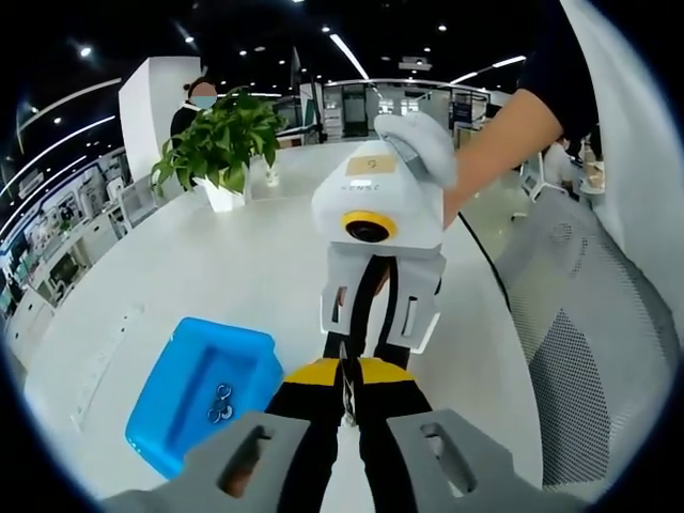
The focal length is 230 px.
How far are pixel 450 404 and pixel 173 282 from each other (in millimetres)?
461

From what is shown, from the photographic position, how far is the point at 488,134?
16.4cm

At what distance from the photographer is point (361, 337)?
151 mm

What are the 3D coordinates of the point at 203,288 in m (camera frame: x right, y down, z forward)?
(-0.236, 0.050, 0.317)

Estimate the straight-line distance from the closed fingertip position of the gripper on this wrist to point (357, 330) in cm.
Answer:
3.5

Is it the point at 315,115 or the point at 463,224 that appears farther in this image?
the point at 315,115

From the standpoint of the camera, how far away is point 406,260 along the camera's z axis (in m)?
0.148

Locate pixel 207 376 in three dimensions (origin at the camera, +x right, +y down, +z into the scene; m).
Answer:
(-0.154, 0.132, 0.190)

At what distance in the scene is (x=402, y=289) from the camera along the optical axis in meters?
0.145

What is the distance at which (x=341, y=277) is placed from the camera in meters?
0.164

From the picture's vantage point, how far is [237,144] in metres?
0.449

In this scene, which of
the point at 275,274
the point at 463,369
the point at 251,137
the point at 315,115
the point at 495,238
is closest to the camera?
the point at 463,369

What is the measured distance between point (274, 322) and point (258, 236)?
236 mm

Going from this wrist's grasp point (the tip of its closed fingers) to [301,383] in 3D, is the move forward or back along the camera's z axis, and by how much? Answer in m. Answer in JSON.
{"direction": "back", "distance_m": 0.035}

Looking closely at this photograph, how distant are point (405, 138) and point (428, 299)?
0.321 feet

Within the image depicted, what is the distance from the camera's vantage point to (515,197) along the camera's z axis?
110.33 inches

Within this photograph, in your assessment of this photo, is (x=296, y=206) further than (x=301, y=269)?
Yes

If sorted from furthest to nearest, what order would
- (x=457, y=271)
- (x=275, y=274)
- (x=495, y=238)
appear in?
(x=495, y=238) > (x=275, y=274) > (x=457, y=271)

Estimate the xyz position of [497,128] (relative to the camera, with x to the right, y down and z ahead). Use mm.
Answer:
(148, -127, 158)

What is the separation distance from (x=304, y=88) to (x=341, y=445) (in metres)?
2.168

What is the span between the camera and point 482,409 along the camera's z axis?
0.479 ft

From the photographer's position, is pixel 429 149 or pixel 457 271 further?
pixel 457 271

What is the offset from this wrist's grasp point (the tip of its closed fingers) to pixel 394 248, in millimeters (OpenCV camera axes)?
(26, -64, 22)

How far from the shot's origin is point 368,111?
16.353 ft

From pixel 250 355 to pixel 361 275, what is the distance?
148 millimetres

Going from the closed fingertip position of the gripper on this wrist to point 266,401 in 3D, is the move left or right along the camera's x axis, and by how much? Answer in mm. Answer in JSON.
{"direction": "left", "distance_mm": 76}

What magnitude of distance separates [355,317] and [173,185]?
310.5 cm
